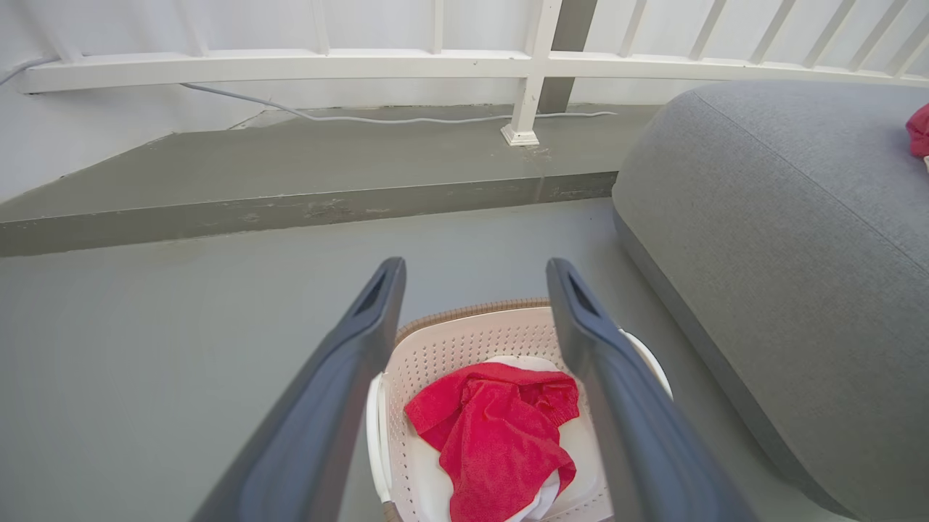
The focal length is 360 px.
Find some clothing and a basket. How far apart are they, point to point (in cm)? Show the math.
Clothing: pixel (488, 414), depth ≈ 42.0 cm
Basket: pixel (453, 339), depth ≈ 42.5 cm
Difference in the image plane ≈ 9.8 cm
Depth difference = 42.5 − 42.0 = 0.5 cm
Total distance = √(difference in the image plane² + depth difference²) = √(9.8² + 0.5²) = 9.8 cm
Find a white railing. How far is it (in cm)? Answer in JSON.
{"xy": [82, 71], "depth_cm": 49.6}
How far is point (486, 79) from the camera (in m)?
0.906
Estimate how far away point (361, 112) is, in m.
0.850
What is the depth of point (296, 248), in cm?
62.4
